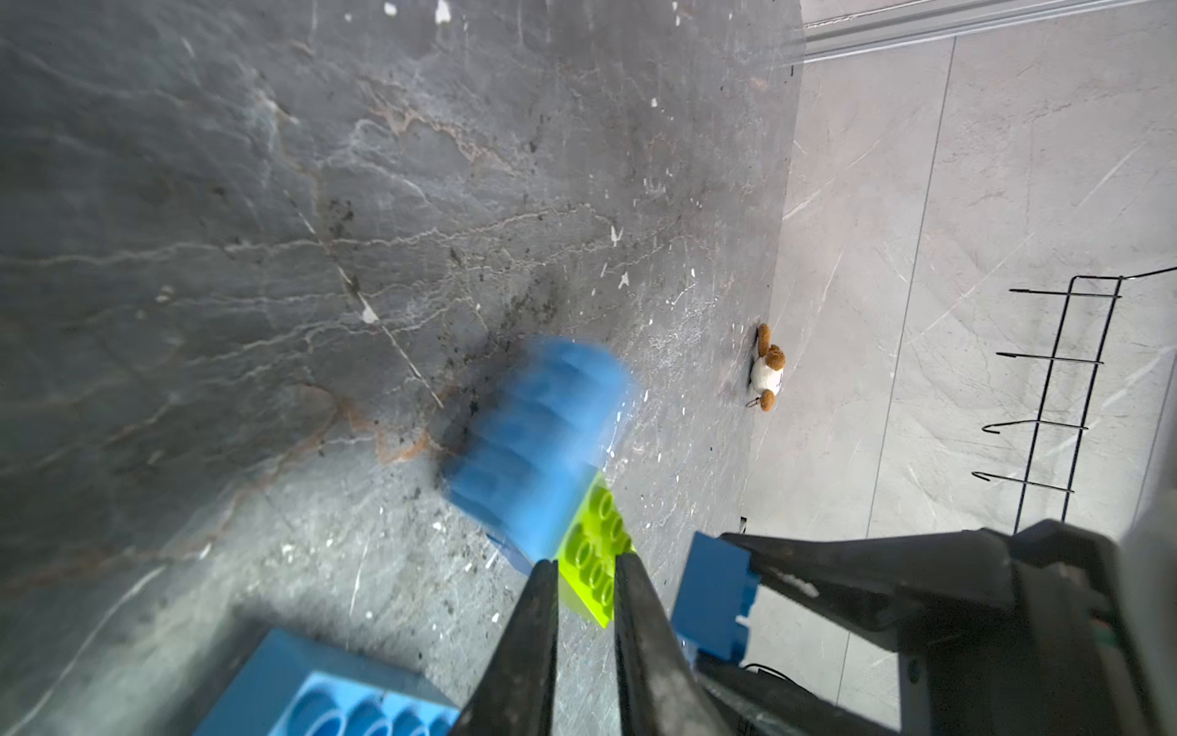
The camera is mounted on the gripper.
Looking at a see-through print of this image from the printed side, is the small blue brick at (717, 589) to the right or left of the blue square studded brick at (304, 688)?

right

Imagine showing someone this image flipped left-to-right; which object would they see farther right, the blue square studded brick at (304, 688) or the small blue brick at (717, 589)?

the blue square studded brick

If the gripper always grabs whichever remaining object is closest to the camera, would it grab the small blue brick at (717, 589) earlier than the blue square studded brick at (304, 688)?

no

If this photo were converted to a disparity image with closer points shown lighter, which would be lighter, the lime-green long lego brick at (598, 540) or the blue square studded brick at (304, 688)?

the blue square studded brick

